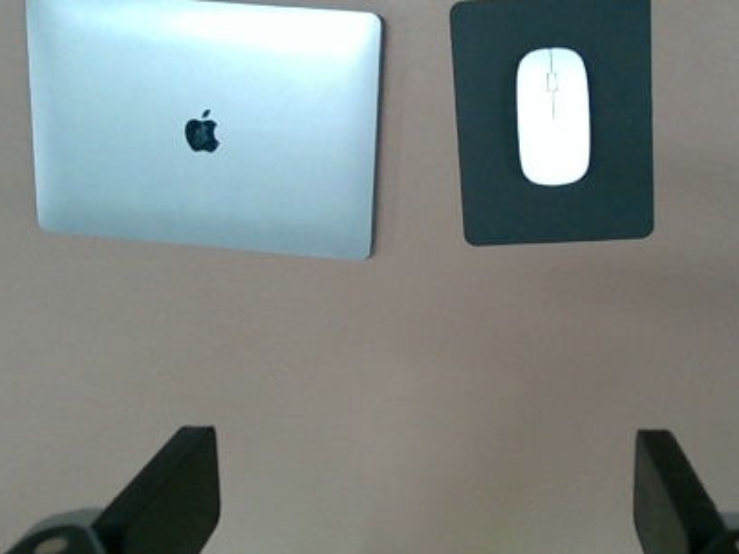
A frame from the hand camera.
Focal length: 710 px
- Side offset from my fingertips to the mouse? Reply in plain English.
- The horizontal offset in the image from the tool tip to the mouse is 7.5cm right.
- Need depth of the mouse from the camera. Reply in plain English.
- The depth of the mouse is 57.1cm.
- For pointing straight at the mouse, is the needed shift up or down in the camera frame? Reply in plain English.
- Seen from the hand camera, aiming at the mouse calls for a shift up.
